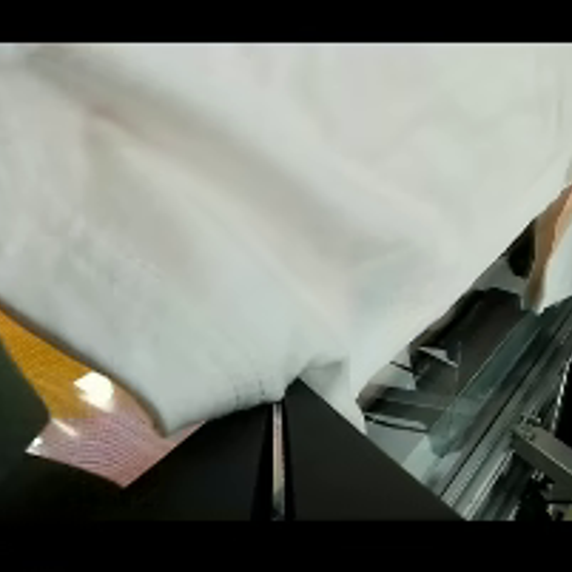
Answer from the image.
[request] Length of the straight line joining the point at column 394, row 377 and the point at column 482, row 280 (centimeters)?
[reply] around 12.6 centimeters
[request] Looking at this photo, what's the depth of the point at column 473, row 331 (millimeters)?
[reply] around 467 millimeters
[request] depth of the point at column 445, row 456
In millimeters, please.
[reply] around 454 millimeters
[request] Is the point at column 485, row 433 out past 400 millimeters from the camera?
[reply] yes
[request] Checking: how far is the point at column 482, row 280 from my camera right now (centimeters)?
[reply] around 48.4 centimeters
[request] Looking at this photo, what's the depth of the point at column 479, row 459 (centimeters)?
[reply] around 50.5 centimeters
